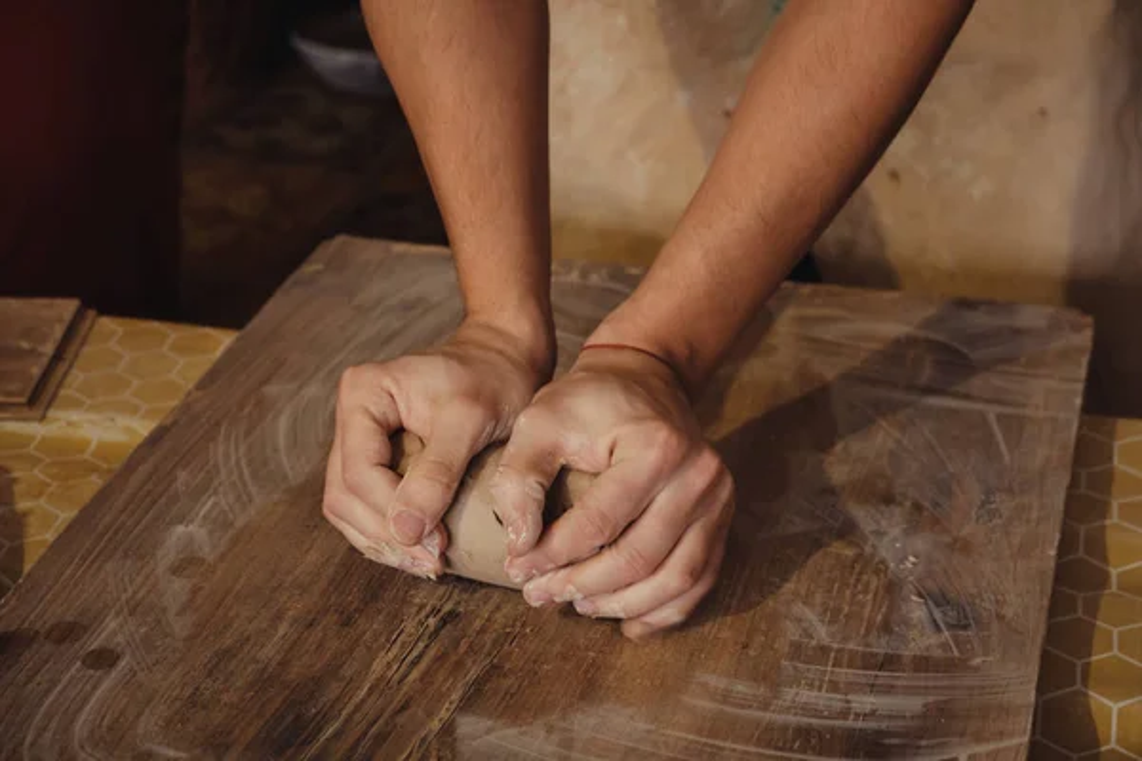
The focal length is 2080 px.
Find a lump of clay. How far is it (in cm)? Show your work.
Location: (480, 514)
Opposite edges: (396, 470), (547, 524)
Span in pixels = √((547 − 396)² + (524 − 470)²) = 160 px
Real span ≈ 8.5 cm
Depth = focal length × real span ÷ span in pixels = 2080 × 8.5 ÷ 160 = 110.5 cm
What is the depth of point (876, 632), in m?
1.10
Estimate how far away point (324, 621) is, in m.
1.12
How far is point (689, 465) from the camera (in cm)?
109.2
